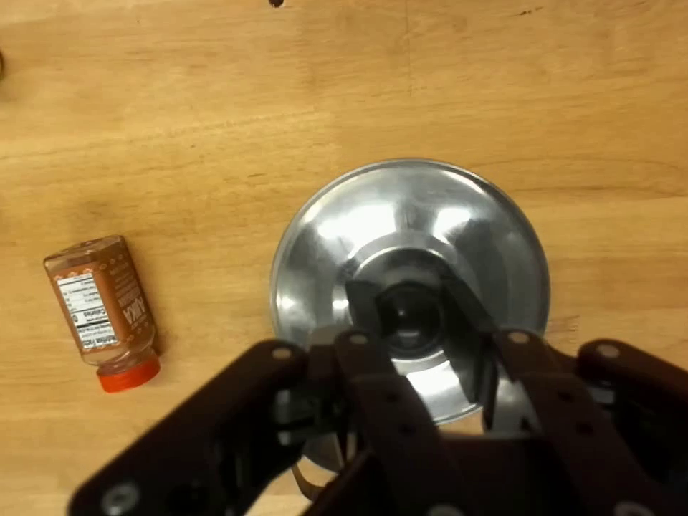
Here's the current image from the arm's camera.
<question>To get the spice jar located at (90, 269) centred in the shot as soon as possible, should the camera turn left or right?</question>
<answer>Left.</answer>
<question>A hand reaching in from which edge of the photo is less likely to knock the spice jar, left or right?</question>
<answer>Right.</answer>
